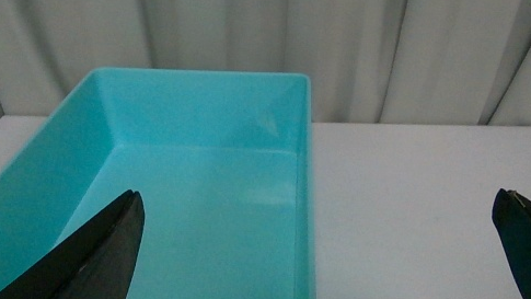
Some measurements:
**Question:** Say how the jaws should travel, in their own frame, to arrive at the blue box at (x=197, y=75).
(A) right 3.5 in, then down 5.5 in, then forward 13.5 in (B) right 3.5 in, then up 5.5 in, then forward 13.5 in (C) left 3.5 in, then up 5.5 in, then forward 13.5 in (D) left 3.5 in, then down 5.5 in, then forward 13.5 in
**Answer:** D

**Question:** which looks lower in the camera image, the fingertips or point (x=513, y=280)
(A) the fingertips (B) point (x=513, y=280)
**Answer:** B

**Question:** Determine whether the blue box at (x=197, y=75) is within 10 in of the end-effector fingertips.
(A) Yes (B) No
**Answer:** B

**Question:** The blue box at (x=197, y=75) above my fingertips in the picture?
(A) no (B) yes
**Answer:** B

